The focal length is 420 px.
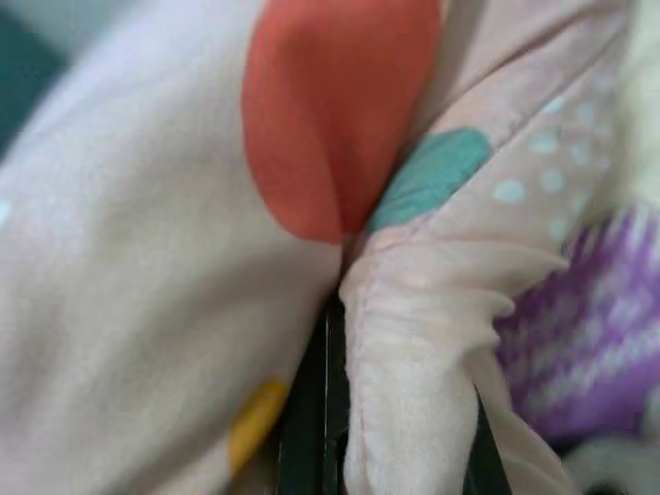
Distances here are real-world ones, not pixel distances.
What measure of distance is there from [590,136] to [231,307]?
9.0 cm

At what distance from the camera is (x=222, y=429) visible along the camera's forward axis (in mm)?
61

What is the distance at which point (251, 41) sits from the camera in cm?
6.3

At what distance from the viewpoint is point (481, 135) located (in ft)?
0.280

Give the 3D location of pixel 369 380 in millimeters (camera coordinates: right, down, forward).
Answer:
(6, 21, 64)

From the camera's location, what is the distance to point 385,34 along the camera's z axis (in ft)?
0.259

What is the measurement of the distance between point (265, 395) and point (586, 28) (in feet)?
0.356

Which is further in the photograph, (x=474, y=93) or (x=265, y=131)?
(x=474, y=93)

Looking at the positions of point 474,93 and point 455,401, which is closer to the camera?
point 455,401

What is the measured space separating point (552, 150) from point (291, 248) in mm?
62

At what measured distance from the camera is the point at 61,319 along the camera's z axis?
0.055 metres

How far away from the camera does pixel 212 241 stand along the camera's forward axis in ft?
0.197

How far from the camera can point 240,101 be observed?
0.062 m

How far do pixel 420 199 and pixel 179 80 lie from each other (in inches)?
1.84

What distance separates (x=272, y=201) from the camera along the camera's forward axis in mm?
67

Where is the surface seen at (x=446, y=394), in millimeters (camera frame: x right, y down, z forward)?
(17, 22, 60)

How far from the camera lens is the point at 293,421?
64 millimetres

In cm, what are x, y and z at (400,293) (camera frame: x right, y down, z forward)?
(1.2, 0.8, 7.1)

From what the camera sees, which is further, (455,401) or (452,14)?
(452,14)

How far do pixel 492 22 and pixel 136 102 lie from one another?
0.079 metres
